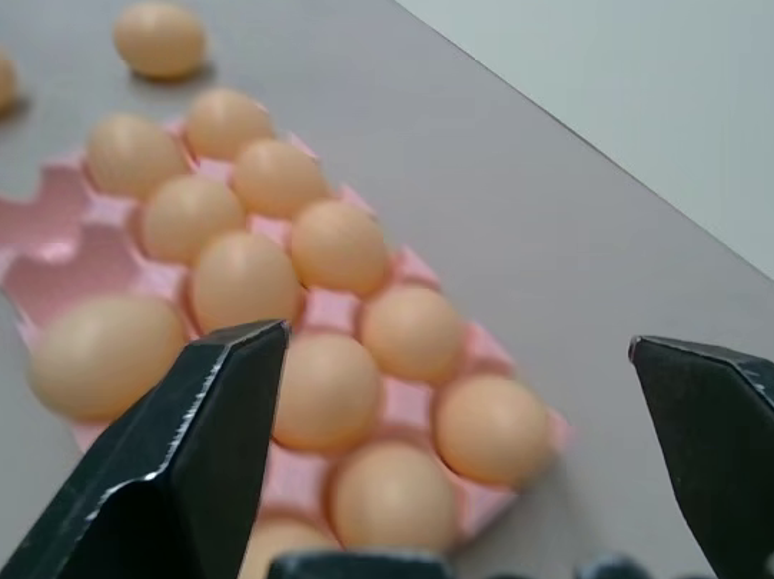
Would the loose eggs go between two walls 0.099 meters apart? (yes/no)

yes

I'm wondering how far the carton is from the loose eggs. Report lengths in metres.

0.141 meters

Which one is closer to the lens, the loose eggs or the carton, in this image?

the carton

